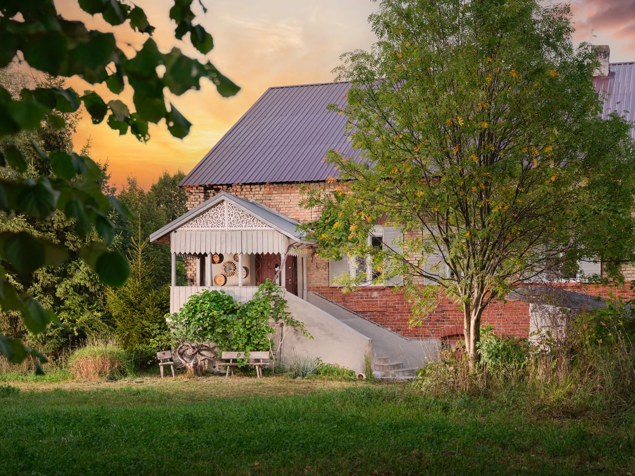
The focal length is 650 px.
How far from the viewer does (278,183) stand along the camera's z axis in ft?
62.2

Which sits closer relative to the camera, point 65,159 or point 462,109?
point 65,159

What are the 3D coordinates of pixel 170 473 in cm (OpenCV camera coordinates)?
(-136, 218, 604)

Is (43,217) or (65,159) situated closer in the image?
(43,217)

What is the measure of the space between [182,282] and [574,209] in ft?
75.3

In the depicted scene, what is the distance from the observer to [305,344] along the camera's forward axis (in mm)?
15560

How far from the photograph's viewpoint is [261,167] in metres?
19.6

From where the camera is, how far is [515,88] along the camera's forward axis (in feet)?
30.0

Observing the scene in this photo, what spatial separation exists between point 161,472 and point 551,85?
6.84m

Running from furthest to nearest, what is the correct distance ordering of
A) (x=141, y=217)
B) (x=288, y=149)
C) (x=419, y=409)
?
(x=141, y=217), (x=288, y=149), (x=419, y=409)

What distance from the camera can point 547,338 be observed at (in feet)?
35.3

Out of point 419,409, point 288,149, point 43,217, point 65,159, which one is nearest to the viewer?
point 43,217

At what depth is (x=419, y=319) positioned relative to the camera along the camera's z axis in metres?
10.5

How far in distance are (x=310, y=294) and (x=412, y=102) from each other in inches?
390

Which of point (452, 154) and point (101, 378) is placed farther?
point (101, 378)

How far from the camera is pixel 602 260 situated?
9.49 m

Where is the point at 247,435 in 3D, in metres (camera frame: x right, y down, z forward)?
(-0.80, 2.27, 7.51)

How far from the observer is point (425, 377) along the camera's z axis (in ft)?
34.1

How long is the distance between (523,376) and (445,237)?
2413 mm

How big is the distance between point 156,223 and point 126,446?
2860 centimetres

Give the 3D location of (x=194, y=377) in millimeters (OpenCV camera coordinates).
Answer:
(-2821, 3211, 15029)

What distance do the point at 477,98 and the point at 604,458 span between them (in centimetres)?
482

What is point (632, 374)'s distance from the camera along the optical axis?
8.80 m
